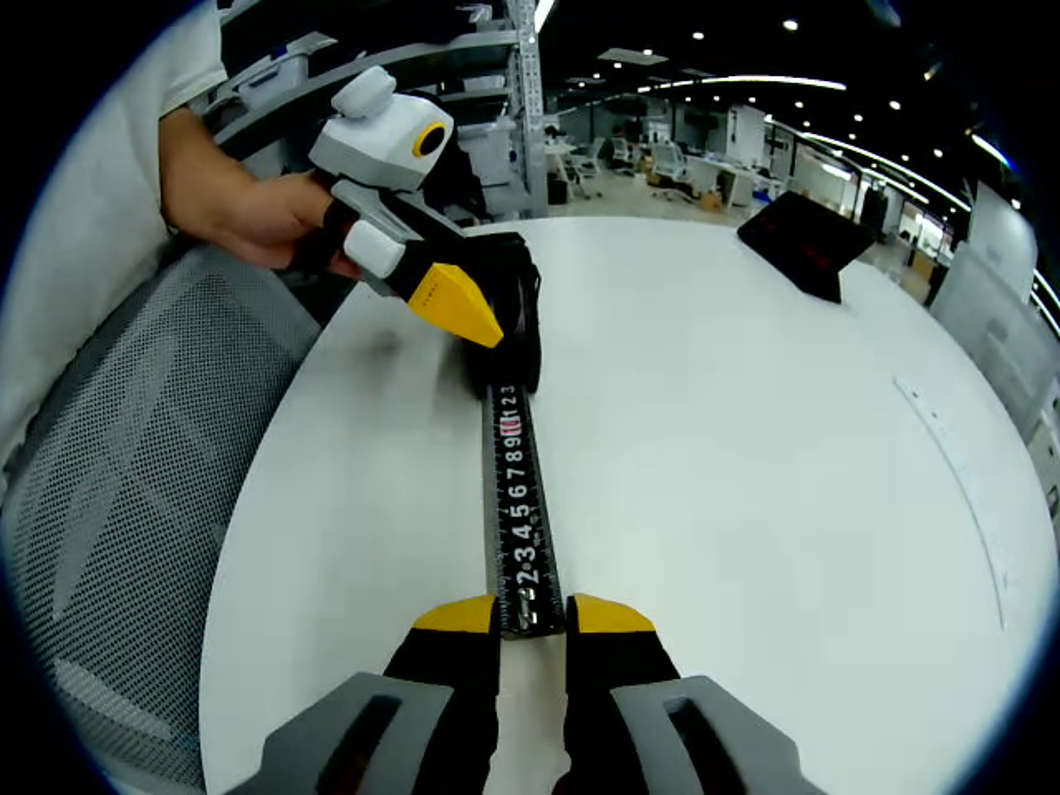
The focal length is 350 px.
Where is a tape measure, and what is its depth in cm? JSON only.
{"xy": [524, 583], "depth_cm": 11.6}
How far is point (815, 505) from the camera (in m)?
0.149
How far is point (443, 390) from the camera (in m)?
0.221
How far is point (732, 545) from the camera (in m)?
0.141
